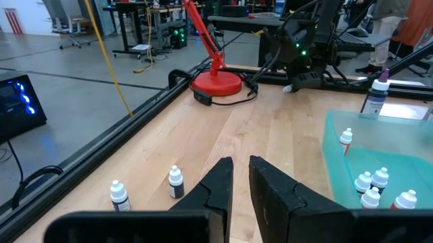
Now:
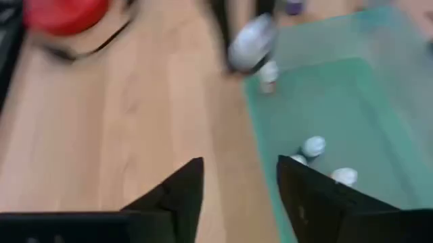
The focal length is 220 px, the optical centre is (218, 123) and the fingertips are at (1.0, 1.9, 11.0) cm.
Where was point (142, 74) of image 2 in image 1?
[252, 122]
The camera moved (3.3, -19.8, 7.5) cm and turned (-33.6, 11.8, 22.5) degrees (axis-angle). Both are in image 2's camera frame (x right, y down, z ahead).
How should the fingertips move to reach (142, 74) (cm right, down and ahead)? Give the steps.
Match in image 1: (252, 122)
Lens distortion: small
Corrected for the turn = (252, 122) rotated by (33.6, -11.8, -22.5) degrees = (176, -27)
Shift in y = -27 - 74 = -101 px
Pixels from centre = -27 - 123 = -150 px
Depth = (focal length * move down - pixels from centre * move ahead) / shift = (220 * (-19.8) - (-150) * 7.5) / (-101) = (-4356 - (-1125)) / (-101) = -3231 / (-101) = 32.0 cm
Right of the camera = (x - centre x) * depth / focal length = (142 - 218) * 32.0 / 220 = -11.1 cm
Down from the camera = (y - centre y) * depth / focal length = (74 - 123) * 32.0 / 220 = -7.1 cm
Offset = (right, down, depth) - fingertips = (-11.1, -7.1, 32.0) - (1.0, 1.9, 11.0) = (-12.1, -9.0, 21.0) cm
Between the fingers? no
